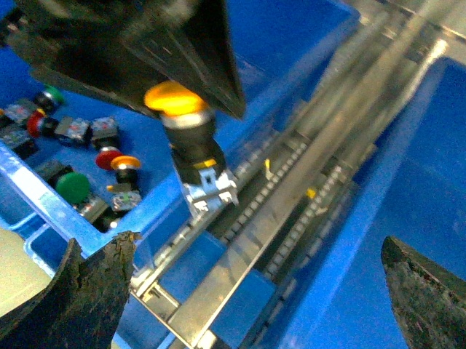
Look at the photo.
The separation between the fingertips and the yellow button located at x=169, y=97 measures 77 millimeters.
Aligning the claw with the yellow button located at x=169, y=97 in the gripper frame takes 37 millimeters to the left and 35 millimeters up.
